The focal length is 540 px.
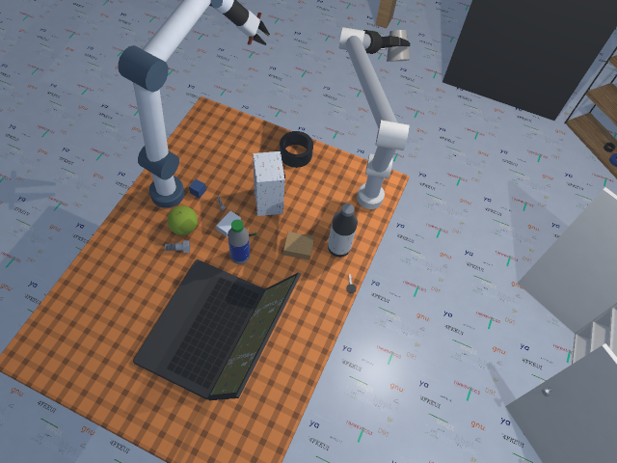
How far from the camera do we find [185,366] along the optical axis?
1.270 meters

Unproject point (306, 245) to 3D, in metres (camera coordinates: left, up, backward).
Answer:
(0.006, -0.037, -1.440)

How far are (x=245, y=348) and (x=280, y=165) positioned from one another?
18.80 inches

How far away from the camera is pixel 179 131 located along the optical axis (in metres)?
1.648

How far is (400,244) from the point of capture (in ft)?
7.953

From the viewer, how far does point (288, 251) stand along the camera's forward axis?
4.686 ft

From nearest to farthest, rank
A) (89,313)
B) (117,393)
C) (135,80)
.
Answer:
(135,80)
(117,393)
(89,313)

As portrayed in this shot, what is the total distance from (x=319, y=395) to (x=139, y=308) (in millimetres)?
952

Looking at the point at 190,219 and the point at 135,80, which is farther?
the point at 190,219

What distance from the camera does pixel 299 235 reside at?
4.770 feet

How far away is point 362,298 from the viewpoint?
2278mm

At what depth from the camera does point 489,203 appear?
8.435 feet

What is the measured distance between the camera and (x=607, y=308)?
2040 mm

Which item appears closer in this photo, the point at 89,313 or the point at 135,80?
the point at 135,80

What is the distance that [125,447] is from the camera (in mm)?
1917

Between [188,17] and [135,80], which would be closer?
[135,80]

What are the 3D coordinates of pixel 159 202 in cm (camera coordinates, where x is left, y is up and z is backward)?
(40.9, 8.1, -147.7)

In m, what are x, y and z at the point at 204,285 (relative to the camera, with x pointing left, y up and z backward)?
(0.265, -0.137, -1.379)

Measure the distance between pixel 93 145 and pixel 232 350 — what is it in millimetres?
1716

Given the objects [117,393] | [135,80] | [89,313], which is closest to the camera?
[135,80]

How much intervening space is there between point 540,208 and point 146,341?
1.981m

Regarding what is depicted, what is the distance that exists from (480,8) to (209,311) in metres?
2.005

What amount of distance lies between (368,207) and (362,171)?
13.6 cm
